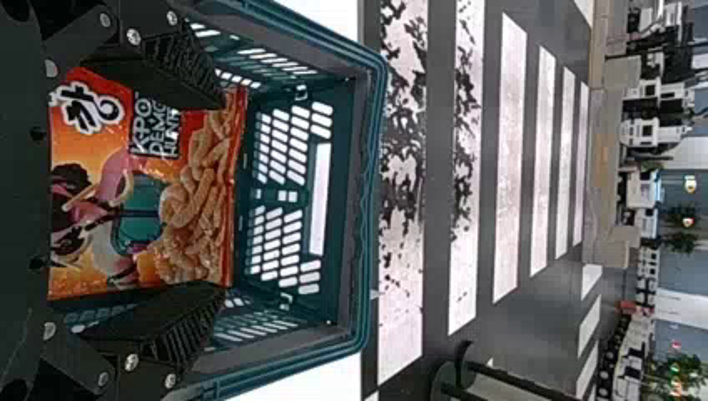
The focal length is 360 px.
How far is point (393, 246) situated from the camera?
1.835m

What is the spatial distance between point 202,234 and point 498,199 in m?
2.848

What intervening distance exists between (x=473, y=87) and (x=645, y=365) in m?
9.380

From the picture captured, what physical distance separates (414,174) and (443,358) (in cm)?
124.4

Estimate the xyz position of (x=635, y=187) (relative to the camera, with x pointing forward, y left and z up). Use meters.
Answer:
(7.264, -5.694, 0.221)

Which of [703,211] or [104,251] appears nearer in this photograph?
[104,251]

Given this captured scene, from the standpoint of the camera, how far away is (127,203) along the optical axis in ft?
0.795

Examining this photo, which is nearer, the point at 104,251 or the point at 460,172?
the point at 104,251

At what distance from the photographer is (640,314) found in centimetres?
1014.6

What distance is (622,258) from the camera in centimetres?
530.9

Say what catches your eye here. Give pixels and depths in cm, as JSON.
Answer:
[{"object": "green crate", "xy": [359, 201], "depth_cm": 26.7}, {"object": "snack bag", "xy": [179, 218], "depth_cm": 27.0}]

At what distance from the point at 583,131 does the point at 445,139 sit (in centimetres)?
395.6

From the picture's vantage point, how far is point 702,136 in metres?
10.723

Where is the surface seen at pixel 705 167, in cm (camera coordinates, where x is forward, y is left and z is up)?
(1068.5, -1044.3, 92.1)

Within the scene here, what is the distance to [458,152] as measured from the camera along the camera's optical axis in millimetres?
2293

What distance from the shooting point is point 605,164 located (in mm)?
5945

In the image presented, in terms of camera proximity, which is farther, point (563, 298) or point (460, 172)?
point (563, 298)

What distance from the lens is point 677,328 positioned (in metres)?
11.227
